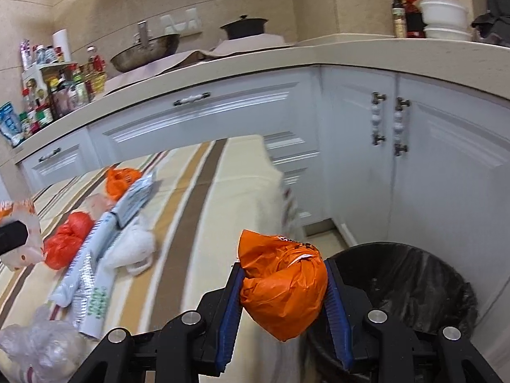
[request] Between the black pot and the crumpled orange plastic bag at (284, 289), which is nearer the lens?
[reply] the crumpled orange plastic bag
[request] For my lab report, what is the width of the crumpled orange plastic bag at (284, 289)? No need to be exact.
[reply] 3 cm
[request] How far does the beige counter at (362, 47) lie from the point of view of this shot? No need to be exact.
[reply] 44 cm
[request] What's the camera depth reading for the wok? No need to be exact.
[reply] 72 cm
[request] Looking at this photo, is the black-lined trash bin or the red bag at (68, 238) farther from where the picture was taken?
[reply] the black-lined trash bin
